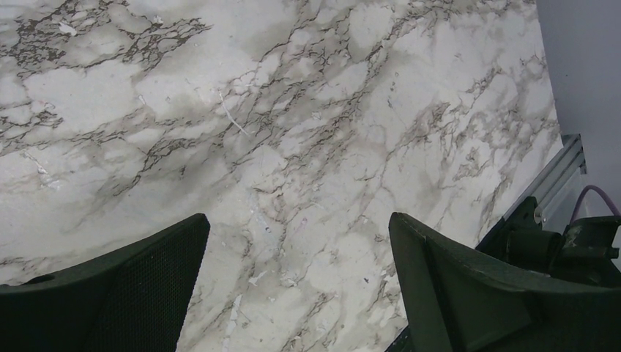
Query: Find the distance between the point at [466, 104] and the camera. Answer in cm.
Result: 43.2 cm
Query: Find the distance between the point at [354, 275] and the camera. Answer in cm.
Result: 33.6 cm
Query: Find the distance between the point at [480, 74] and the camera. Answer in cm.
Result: 44.8 cm
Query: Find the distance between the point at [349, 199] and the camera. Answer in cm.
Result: 32.8 cm
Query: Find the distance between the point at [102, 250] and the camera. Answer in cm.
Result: 21.4 cm
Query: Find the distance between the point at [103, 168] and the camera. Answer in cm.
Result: 21.3 cm
